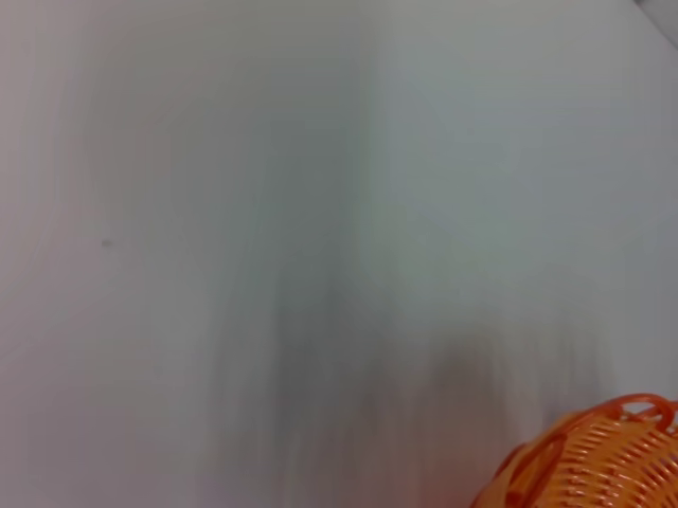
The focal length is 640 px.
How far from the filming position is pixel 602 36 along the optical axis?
406 mm

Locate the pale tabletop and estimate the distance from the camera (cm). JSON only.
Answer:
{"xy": [265, 211], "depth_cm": 19.2}

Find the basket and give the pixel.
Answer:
[599, 455]

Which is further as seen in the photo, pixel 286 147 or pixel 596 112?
pixel 596 112

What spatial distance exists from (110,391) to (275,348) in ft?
0.17

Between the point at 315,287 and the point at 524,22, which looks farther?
the point at 524,22

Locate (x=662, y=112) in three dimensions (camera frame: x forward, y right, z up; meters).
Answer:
(0.469, 0.238, 0.104)

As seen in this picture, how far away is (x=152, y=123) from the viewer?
0.17 meters

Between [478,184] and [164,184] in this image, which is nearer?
[164,184]

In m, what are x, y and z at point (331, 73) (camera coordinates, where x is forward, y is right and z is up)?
(0.221, 0.000, 0.063)

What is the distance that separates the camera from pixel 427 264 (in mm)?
248

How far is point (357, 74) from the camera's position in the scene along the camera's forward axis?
23.0 cm

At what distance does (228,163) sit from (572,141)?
24.1 cm

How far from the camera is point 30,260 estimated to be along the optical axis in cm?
14.2

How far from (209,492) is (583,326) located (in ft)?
0.78

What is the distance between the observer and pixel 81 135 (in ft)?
0.51

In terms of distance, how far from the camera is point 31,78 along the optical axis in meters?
0.15

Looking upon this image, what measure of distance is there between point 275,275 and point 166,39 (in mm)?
72

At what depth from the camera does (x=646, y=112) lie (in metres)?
0.45
